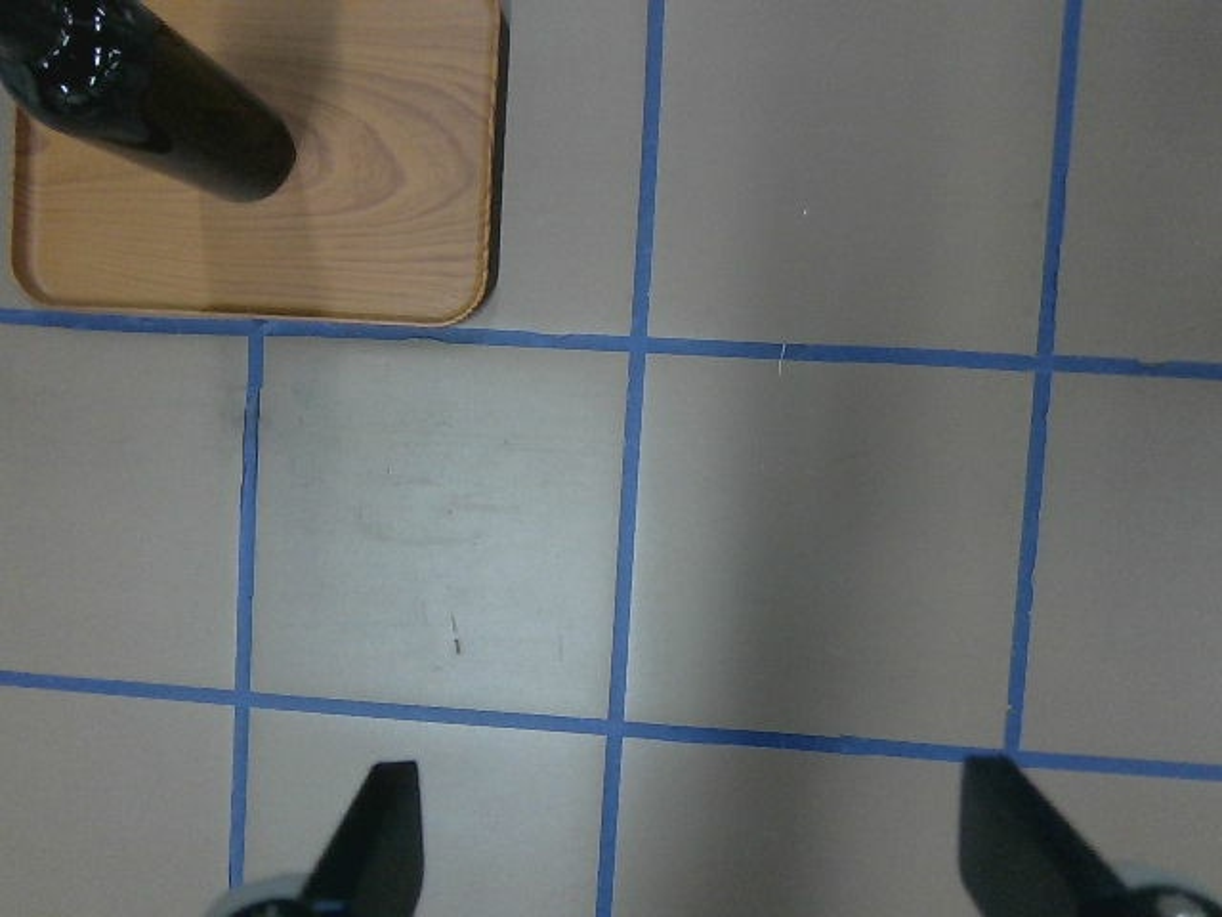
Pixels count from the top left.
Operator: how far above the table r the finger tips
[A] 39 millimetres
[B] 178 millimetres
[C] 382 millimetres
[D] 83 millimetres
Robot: [C]
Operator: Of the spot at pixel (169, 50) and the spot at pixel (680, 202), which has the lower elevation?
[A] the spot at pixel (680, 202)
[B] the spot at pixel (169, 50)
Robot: [A]
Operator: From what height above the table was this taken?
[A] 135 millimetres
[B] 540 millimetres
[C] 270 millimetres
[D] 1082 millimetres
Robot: [B]
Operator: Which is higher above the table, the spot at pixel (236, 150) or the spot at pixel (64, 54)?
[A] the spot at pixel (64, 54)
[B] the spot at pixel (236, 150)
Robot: [A]
